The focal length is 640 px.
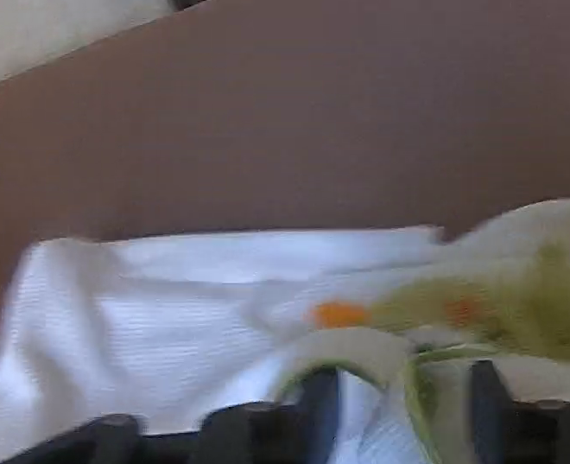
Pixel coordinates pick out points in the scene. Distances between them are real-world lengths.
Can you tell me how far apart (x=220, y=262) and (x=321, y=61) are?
0.272m

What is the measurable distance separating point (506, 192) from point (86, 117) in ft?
1.073

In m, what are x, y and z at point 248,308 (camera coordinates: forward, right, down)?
(0.329, -0.019, 0.039)

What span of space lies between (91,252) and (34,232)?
64mm

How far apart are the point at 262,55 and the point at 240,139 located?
0.133m

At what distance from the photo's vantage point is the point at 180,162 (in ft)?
1.479

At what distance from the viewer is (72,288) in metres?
0.336

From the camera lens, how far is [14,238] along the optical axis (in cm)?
39.4

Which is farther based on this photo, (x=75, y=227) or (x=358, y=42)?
(x=358, y=42)

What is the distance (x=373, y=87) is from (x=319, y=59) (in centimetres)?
6.8

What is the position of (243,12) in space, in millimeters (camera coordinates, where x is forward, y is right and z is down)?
(644, -48, -226)

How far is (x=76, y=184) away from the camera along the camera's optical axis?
43.2cm

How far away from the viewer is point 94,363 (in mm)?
311

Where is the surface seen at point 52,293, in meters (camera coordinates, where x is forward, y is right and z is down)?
(0.331, -0.126, 0.032)

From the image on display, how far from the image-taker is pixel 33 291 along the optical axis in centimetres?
33.0

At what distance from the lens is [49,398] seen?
29.2 centimetres

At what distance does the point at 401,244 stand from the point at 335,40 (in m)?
0.302

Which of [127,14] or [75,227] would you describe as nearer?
[75,227]

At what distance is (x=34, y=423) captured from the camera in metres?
0.281

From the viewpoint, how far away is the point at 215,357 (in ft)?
1.008
